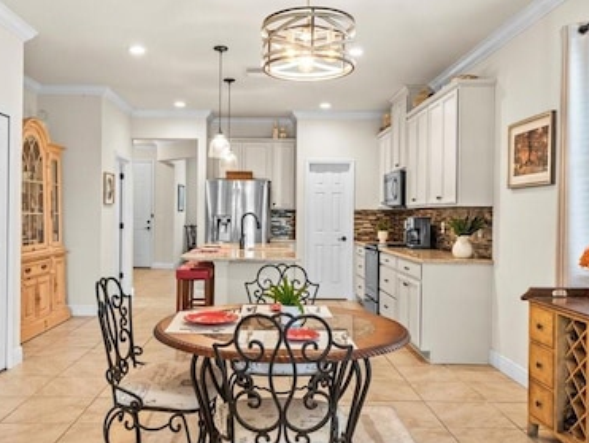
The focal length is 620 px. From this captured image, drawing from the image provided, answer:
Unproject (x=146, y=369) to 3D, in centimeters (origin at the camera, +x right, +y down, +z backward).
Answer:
(-73, 72, -302)

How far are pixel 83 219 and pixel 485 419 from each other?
491 centimetres

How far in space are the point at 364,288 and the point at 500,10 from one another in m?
3.99

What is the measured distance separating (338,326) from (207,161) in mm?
6398

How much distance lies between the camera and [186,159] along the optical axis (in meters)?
12.3

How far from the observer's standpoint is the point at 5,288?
461 cm

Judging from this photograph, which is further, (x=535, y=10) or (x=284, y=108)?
(x=284, y=108)

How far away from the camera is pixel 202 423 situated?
8.29 feet

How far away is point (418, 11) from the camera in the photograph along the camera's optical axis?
14.7ft

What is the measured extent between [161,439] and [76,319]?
388 cm

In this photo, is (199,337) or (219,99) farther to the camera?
(219,99)

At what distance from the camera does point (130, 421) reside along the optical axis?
363 cm

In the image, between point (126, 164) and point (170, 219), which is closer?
point (126, 164)

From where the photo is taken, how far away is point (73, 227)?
6.96 meters

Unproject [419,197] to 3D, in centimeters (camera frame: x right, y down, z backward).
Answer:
(127, -24, -637)

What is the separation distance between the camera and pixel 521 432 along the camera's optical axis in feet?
11.8

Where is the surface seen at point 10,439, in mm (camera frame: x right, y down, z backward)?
(-1550, 1185, -3334)

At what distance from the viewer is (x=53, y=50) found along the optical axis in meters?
5.43

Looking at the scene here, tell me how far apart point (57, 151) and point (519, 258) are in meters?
4.83

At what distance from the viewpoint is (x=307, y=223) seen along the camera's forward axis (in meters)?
8.56

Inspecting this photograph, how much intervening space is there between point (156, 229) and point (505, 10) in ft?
31.5

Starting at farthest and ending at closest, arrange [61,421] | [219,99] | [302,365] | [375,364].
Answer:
[219,99] → [375,364] → [61,421] → [302,365]

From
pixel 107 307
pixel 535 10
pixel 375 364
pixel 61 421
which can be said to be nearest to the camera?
pixel 107 307
